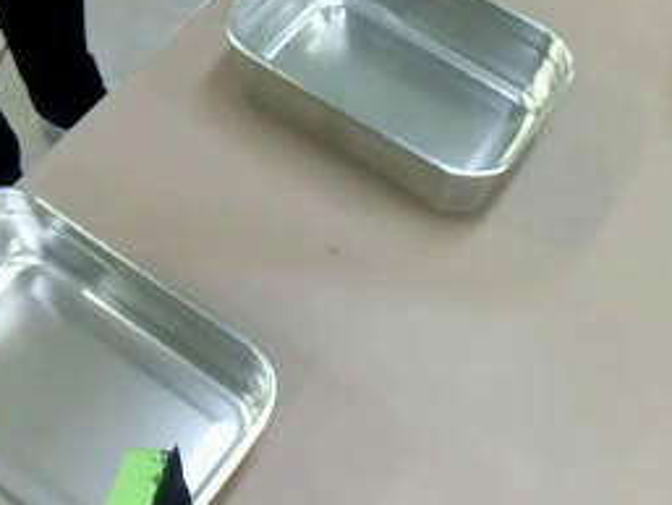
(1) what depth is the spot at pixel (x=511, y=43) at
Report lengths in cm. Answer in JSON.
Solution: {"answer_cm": 55.9}
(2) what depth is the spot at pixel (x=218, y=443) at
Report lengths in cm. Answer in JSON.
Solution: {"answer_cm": 46.3}
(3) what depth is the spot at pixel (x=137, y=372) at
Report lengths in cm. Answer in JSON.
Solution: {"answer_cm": 47.8}
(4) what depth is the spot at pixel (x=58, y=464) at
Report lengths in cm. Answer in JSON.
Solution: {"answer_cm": 44.9}
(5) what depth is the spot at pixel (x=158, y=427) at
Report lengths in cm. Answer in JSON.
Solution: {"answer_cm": 46.5}
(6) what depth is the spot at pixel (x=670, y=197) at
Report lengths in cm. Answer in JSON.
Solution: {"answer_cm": 56.2}
